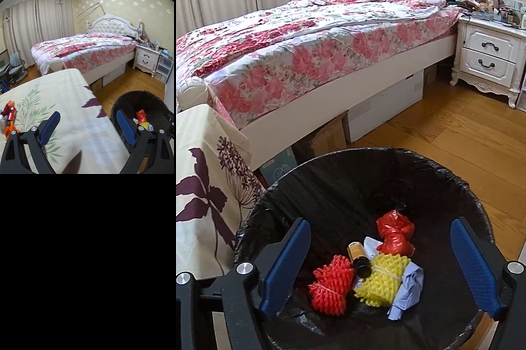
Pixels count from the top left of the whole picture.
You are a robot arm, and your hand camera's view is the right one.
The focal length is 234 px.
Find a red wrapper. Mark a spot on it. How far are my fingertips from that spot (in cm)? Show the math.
Where the fingertips would meet: pixel (383, 226), depth ≈ 12.9 cm
Red wrapper: pixel (394, 228), depth ≈ 32.6 cm
Ahead = object depth - fingertip depth = 32.6 - 12.9 = 19.7 cm
Right of the fingertips ≈ 1.8 cm
Down from the fingertips ≈ 5.8 cm
Total distance = √(ahead² + right² + down²) = √(19.7² + 1.8² + 5.8²) = 20.6 cm
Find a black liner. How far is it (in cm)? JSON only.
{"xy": [441, 171], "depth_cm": 28.4}
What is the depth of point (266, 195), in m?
0.261
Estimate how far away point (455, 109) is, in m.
1.483
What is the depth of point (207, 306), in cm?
5.2
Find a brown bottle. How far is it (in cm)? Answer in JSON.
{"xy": [360, 258], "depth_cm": 27.9}
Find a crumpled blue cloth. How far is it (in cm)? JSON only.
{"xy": [408, 290], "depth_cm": 24.2}
